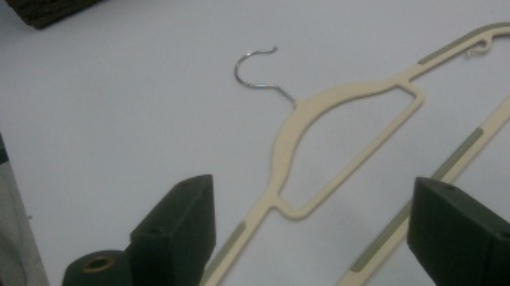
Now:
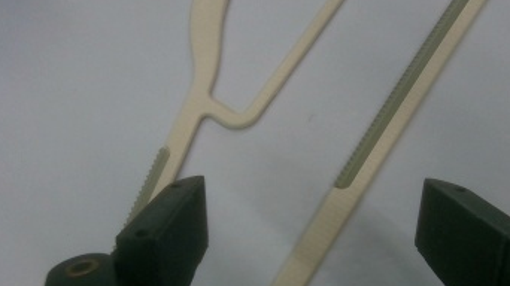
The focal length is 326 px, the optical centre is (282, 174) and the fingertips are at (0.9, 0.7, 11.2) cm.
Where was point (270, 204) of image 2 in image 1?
[305, 275]
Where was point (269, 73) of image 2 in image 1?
[319, 189]
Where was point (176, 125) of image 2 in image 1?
[253, 210]
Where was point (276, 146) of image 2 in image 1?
[316, 237]
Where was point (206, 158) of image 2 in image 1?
[268, 236]
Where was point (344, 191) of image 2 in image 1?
[356, 274]
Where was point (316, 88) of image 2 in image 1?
[348, 204]
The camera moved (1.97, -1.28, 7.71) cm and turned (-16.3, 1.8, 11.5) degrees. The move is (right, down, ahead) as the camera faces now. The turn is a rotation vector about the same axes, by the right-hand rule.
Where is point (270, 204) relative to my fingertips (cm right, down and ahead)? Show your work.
In image 1: (305, 275)
Lens distortion: small
With the camera's turn undone = (305, 275) rotated by (16.3, -1.8, -11.5) degrees = (304, 174)
Shift in x = 304 − 270 = 34 px
Pixels from centre = 304 − 282 = 22 px
Depth = (focal length × move right − pixels from centre × move ahead) / shift = (326 × 1.97 − 22 × 7.71) / 34 = (642.22 − 169.62) / 34 = 472.6 / 34 = 13.9 cm
Right of the camera = (x − centre x) × depth / focal length = (270 − 282) × 13.9 / 326 = -0.5 cm
Down from the camera = (y − centre y) × depth / focal length = (204 − 174) × 13.9 / 326 = 1.3 cm
From the fingertips = (right, down, depth) − fingertips = (-0.5, 1.3, 13.9) − (0.9, 0.7, 11.2) = (-1.4, 0.6, 2.7) cm
Between the fingers? no
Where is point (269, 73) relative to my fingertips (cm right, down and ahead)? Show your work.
In image 1: (319, 189)
Lens distortion: small
With the camera's turn undone = (319, 189) rotated by (16.3, -1.8, -11.5) degrees = (302, 88)
Shift in x = 302 − 269 = 33 px
Pixels from centre = 302 − 282 = 20 px
Depth = (focal length × move right − pixels from centre × move ahead) / shift = (326 × 1.97 − 20 × 7.71) / 33 = (642.22 − 154.2) / 33 = 488.02 / 33 = 14.8 cm
Right of the camera = (x − centre x) × depth / focal length = (269 − 282) × 14.8 / 326 = -0.6 cm
Down from the camera = (y − centre y) × depth / focal length = (73 − 174) × 14.8 / 326 = -4.6 cm
From the fingertips = (right, down, depth) − fingertips = (-0.6, -4.6, 14.8) − (0.9, 0.7, 11.2) = (-1.5, -5.3, 3.6) cm
Between the fingers? no
